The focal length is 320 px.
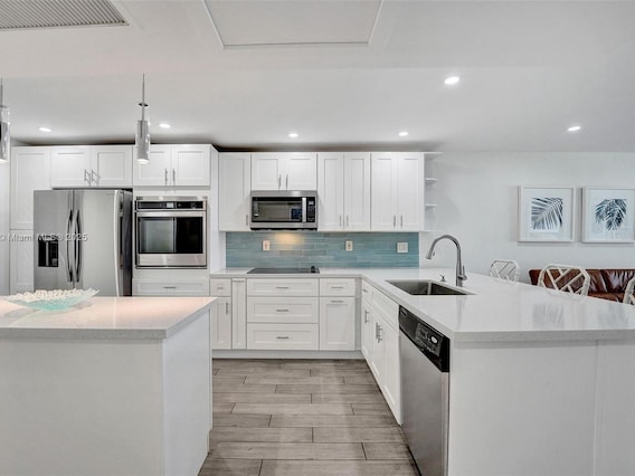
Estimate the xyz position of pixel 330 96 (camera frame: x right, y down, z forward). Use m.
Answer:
(0.09, -1.07, 2.44)

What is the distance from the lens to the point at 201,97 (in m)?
2.40

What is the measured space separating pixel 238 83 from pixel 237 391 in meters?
2.38

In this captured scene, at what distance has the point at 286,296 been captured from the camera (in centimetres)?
328

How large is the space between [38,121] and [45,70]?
5.76 feet

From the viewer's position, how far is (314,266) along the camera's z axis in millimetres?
3841

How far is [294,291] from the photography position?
3281 mm

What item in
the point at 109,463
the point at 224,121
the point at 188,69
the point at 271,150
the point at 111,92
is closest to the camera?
the point at 109,463

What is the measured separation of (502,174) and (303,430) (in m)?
3.77

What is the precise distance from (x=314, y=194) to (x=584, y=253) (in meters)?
3.53

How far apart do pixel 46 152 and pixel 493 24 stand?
159 inches

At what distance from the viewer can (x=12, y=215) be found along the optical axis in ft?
10.5

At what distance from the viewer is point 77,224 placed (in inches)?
116

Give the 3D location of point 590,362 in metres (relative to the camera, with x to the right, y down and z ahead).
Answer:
(1.07, 0.49, 1.31)

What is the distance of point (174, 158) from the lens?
3283 millimetres

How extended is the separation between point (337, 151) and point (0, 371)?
136 inches

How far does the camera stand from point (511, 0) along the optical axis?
3.79 ft

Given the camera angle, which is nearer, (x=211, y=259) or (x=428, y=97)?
(x=428, y=97)

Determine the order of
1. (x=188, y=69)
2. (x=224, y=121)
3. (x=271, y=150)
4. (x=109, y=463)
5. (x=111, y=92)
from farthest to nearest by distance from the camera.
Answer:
(x=271, y=150) > (x=224, y=121) > (x=111, y=92) > (x=188, y=69) > (x=109, y=463)

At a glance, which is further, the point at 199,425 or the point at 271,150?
the point at 271,150

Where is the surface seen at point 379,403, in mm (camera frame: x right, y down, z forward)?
(464, 1257, 2451)

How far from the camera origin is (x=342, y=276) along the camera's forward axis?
3295 millimetres

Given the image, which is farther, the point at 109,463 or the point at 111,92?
the point at 111,92
